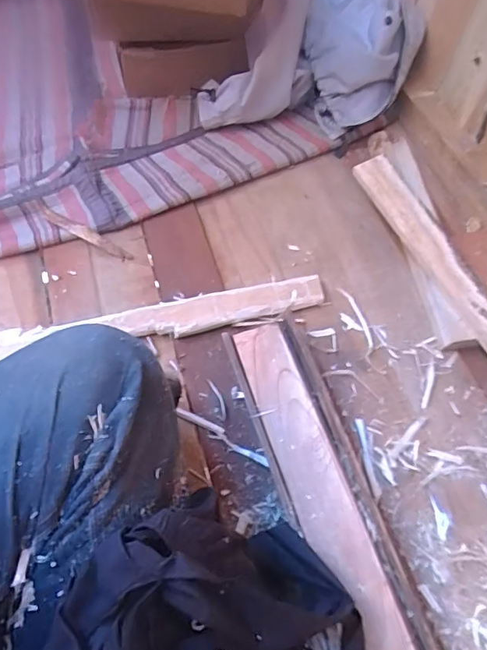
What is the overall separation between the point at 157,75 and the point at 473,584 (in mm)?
857

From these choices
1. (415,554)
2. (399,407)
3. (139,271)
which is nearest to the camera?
(415,554)

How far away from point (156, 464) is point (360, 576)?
0.232m

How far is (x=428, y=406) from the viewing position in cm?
60.4

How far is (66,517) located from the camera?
329mm

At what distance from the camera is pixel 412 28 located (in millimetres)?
804

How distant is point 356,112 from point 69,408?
719 millimetres

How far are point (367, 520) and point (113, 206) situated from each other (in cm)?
52.6

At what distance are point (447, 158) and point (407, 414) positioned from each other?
453 millimetres

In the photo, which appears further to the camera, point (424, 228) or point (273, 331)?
point (424, 228)

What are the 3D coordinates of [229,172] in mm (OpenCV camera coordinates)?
(-22, -239, 758)

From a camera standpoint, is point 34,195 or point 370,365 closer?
point 370,365

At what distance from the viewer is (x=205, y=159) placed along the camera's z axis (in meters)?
0.768

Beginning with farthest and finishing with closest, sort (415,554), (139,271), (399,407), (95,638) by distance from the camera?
(139,271) → (399,407) → (415,554) → (95,638)

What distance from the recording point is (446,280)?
2.086ft

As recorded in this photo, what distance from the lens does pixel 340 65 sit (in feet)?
2.618

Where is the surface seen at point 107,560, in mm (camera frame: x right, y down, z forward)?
(-85, 146, 305)

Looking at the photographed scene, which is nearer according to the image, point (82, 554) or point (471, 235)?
point (82, 554)

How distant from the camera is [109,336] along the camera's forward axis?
1.219ft

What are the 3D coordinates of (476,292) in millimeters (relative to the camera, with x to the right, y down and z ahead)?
(290, -41, 622)

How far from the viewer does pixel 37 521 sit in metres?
0.324

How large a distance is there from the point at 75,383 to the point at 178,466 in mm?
114

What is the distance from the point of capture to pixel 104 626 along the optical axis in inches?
11.99
